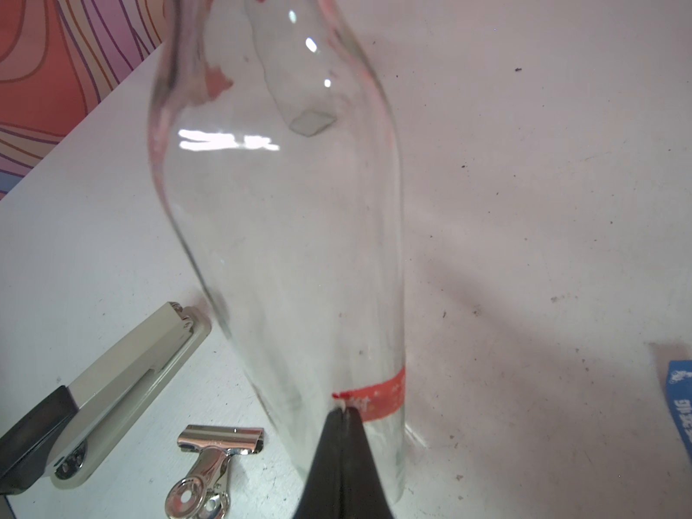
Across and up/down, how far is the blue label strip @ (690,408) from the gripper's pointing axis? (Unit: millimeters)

right: 201 mm; down: 61 mm

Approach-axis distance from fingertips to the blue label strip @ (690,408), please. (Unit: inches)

2 in

